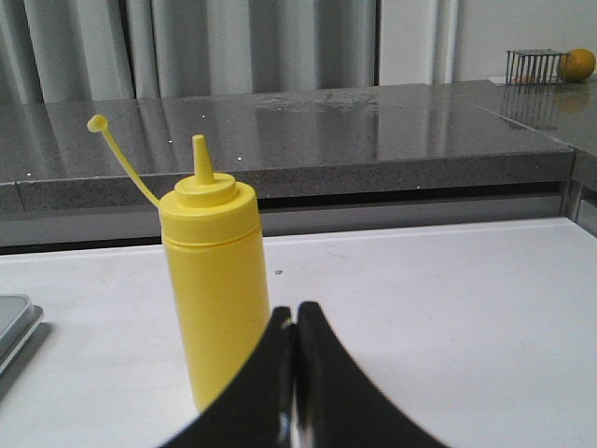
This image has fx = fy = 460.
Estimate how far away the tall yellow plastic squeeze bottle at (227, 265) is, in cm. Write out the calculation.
Real span ≈ 6.1 cm
Edge pixels: (172, 279), (263, 256)
Span in pixels = √((263 − 172)² + (279 − 256)²) = 94 px
Depth = focal length × real span / span in pixels = 460 × 6.1 / 94 = 29.9 cm
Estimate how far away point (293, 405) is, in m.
0.08
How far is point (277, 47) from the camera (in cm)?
113.8
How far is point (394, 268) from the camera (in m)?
0.51
